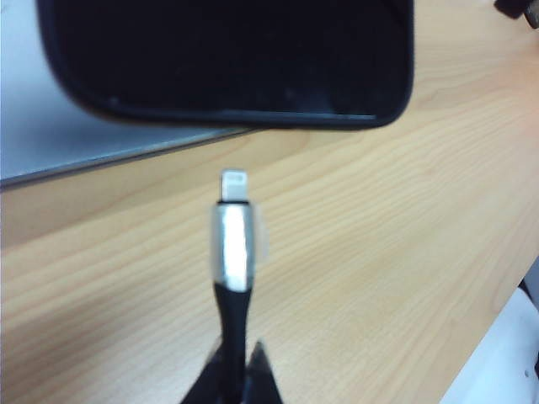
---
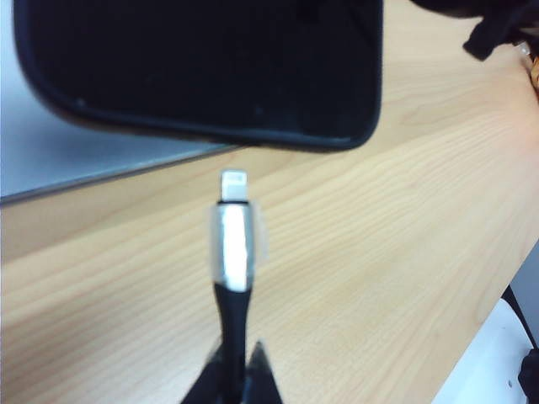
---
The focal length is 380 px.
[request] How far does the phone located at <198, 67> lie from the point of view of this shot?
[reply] 2.9 inches
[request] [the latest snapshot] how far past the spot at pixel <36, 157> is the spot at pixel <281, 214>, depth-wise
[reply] 3.6 inches
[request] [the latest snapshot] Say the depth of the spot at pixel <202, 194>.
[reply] 7.7 inches
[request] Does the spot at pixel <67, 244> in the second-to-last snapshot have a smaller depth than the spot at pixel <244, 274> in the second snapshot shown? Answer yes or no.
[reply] no
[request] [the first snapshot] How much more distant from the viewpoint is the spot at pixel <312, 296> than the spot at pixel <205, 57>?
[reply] 5.5 inches
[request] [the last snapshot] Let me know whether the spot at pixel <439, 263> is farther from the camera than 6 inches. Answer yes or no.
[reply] yes
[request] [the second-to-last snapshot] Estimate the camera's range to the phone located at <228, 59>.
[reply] 2.7 inches
